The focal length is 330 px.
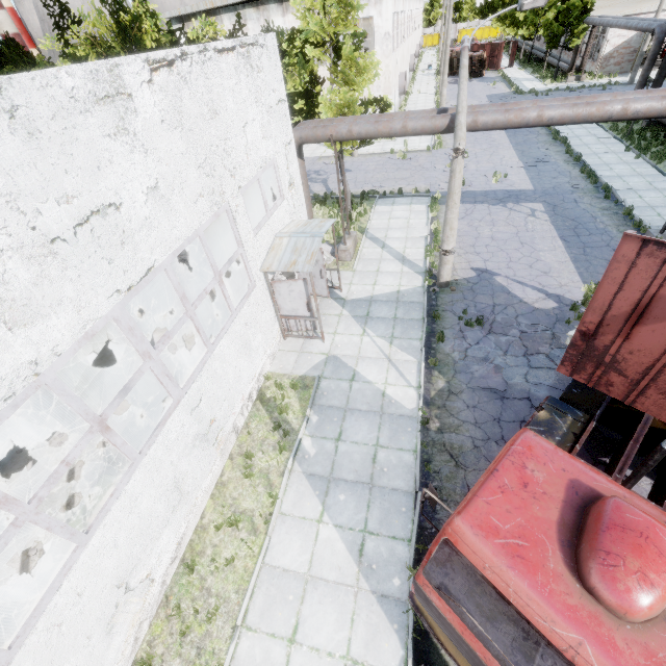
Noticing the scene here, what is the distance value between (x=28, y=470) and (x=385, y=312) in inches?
458

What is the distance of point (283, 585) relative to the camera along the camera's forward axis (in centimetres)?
662

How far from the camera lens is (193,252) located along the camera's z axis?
52.1 ft

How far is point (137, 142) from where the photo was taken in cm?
541

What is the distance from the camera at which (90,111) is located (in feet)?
15.1

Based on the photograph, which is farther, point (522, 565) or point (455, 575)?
point (455, 575)

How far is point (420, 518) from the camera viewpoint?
283 inches

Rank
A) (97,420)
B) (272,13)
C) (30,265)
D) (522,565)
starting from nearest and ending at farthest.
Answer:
(522,565)
(30,265)
(97,420)
(272,13)

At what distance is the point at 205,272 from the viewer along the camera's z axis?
51.9 feet

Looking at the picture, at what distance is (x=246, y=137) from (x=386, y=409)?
8.11 meters

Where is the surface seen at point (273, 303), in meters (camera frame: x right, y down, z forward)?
(-1.95, -0.97, 10.88)

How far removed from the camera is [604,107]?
32.1 ft

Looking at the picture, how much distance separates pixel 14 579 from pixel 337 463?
24.2 ft

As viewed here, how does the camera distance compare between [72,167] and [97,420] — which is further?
[97,420]

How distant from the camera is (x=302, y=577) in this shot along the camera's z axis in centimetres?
668

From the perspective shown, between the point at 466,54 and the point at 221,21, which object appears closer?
the point at 466,54

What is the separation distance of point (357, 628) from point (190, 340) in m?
9.84

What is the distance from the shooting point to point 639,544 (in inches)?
125

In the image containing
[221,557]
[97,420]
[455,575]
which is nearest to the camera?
[455,575]

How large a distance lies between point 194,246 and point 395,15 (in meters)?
29.1

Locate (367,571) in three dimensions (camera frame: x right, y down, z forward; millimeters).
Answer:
(693, 4749, 6621)

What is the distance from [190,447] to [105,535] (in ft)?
7.03

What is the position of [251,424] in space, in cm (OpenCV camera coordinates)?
(-232, 258, 945)
